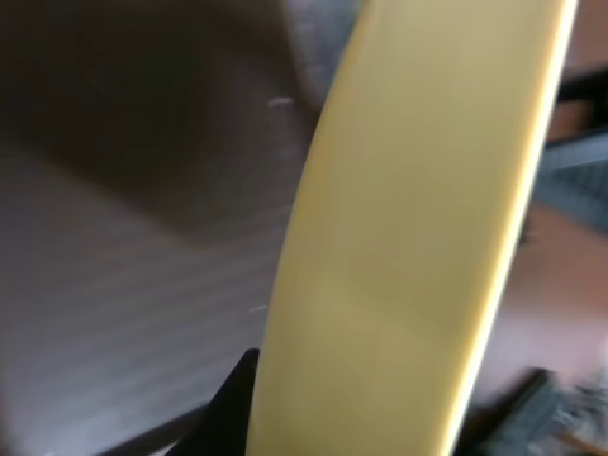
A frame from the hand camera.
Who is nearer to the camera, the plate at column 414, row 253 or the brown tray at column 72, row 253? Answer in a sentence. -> For the plate at column 414, row 253 versus the brown tray at column 72, row 253, closer to the camera is the plate.
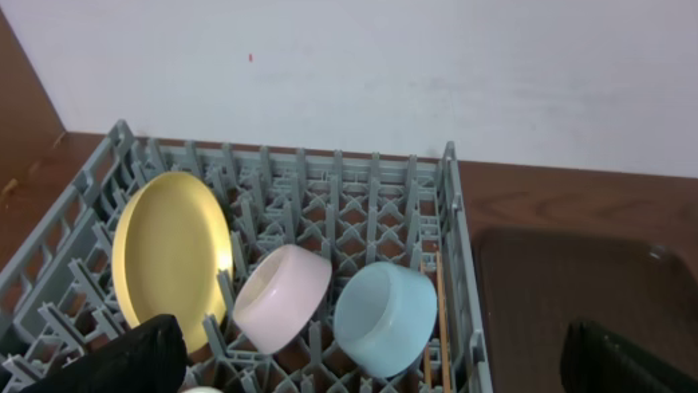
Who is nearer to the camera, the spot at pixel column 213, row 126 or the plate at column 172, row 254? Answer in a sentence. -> For the spot at pixel column 213, row 126 versus the plate at column 172, row 254, closer to the camera is the plate at column 172, row 254.
